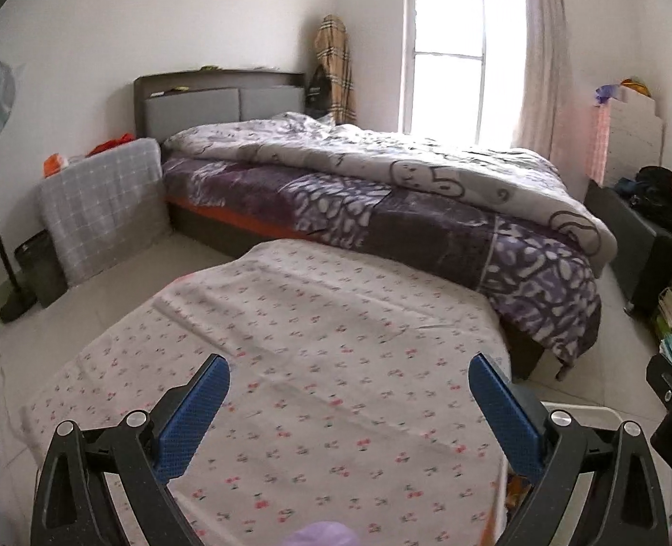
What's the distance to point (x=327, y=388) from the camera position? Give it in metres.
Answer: ~0.34 meters.
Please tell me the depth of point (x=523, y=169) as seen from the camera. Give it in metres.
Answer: ~1.07 meters.
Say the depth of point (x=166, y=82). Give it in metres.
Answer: ~1.28 meters.
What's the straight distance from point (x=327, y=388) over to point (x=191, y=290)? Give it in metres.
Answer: ~0.32 meters.
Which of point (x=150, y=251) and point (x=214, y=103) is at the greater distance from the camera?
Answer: Point (x=214, y=103).
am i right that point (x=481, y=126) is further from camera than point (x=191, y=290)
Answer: Yes.
